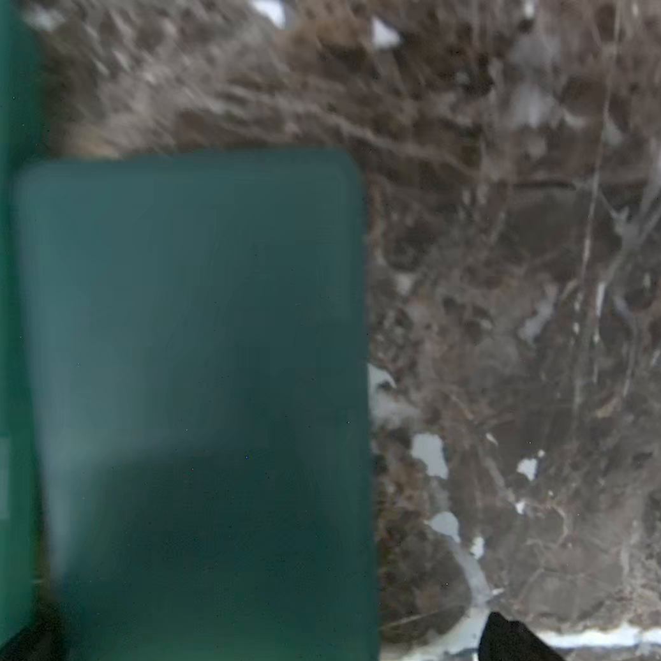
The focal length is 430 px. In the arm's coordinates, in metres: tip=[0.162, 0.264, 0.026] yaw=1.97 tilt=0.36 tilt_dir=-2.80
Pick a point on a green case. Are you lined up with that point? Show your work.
Green case: pixel (124, 243)
Spot straight below the gripper: (271, 634)
Error right in the picture ≈ -0.027 m
Error up in the picture ≈ 0.077 m
Picture right, in the arm's axes = (cos(yaw), sin(yaw)) = (cos(1.97), sin(1.97)) = (-0.389, 0.921)
Picture up, in the arm's axes = (-sin(yaw), cos(yaw)) = (-0.921, -0.389)
Move = error right × picture right + error up × picture up = -0.027 × (-0.389, 0.921) + 0.077 × (-0.921, -0.389) = (-0.060, -0.055) m
Target = tip + move = (0.162, 0.264) + (-0.060, -0.055) = (0.102, 0.209) m
Length of the move = √((-0.060)² + (-0.055)²) = 0.081 m
Lined up (within 0.02 m)? 0.081 ≥ 0.02, so no
